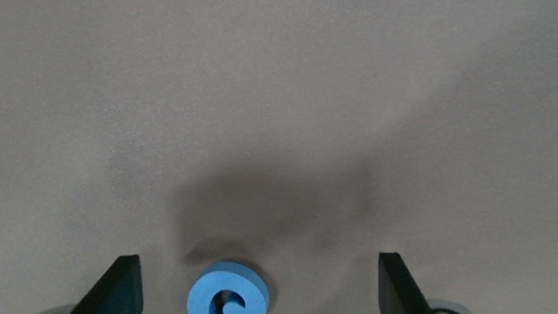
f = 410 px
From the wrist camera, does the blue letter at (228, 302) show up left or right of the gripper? Left
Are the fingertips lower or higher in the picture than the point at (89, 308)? Higher
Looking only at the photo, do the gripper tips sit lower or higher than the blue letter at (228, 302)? Higher
